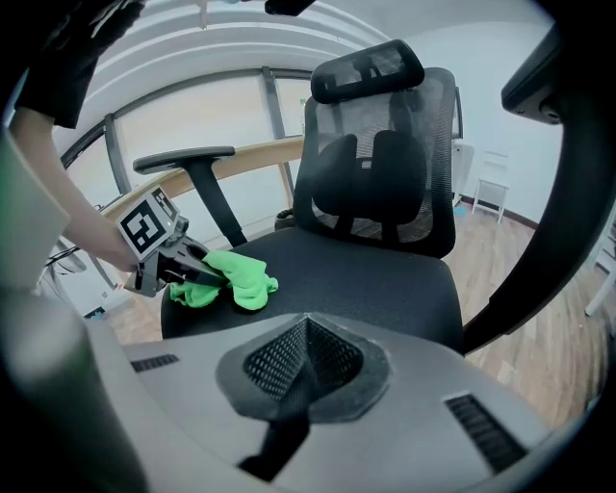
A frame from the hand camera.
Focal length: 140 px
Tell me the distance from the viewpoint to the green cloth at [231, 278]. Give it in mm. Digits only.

209

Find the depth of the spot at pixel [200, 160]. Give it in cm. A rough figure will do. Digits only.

27

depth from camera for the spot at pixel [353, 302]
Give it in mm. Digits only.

189

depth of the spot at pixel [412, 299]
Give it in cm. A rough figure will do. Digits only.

17

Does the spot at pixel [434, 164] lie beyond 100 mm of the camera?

yes

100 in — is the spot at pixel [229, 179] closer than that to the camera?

yes

